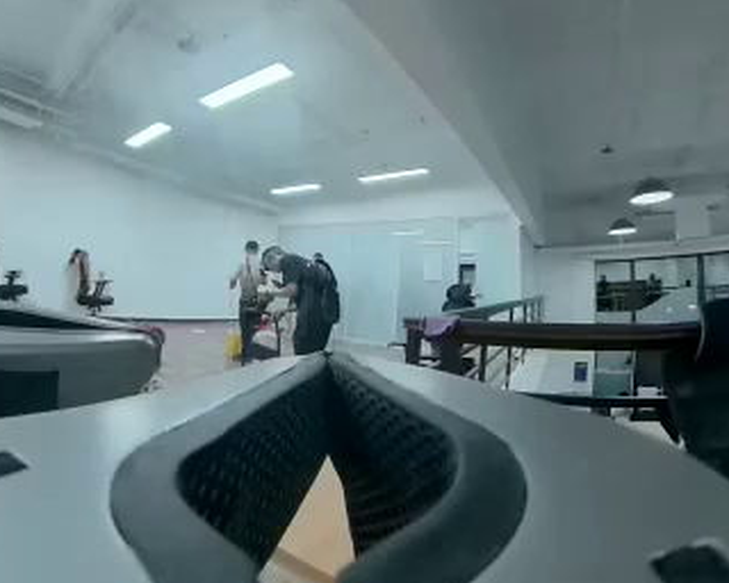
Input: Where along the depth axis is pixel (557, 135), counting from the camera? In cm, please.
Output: 376.5 centimeters
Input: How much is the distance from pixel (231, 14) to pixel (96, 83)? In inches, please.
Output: 97.4 inches
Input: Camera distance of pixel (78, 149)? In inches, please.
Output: 162.1 inches
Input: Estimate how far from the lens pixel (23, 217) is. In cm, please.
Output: 371.8 centimeters
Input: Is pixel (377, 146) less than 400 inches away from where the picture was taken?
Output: yep
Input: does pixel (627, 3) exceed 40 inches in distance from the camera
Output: yep
